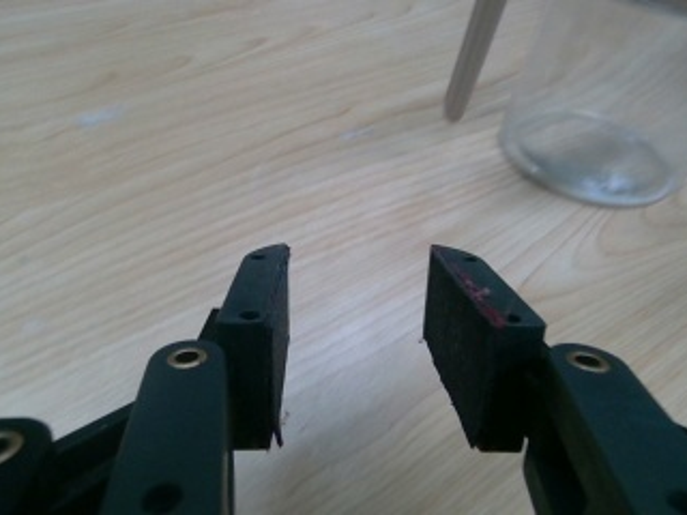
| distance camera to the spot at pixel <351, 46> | 28.6 cm |
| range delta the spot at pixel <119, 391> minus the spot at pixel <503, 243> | -5.2 cm |
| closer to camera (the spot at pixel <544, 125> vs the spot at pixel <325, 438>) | The spot at pixel <325, 438> |
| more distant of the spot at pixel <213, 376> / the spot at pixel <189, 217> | The spot at pixel <189, 217> |
